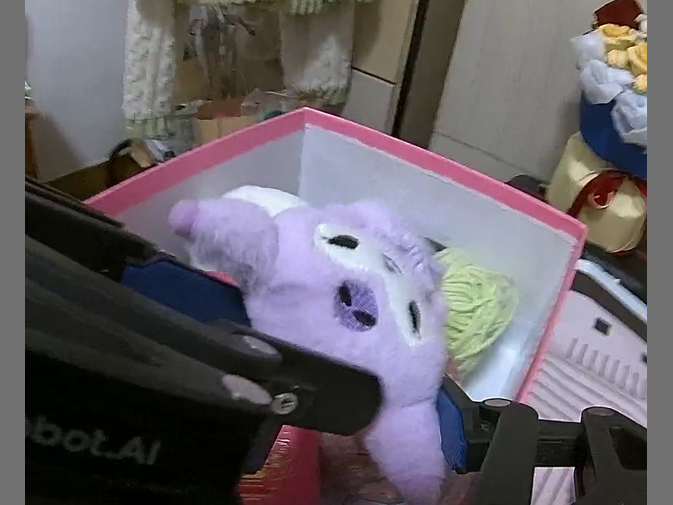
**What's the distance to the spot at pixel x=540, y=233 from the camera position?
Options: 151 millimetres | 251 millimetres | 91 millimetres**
251 millimetres

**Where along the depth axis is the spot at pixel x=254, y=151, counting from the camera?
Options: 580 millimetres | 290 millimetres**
290 millimetres

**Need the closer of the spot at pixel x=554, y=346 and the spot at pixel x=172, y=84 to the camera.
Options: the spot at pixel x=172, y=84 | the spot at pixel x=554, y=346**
the spot at pixel x=554, y=346

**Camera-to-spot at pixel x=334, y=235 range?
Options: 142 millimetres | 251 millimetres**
142 millimetres

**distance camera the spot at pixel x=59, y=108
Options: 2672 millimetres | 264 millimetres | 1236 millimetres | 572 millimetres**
1236 millimetres

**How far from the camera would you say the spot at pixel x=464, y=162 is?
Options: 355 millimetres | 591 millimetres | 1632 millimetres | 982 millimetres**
982 millimetres

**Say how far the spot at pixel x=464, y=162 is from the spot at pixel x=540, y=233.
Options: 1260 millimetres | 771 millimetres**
771 millimetres

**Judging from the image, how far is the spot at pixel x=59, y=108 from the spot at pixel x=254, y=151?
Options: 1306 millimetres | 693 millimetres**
1306 millimetres

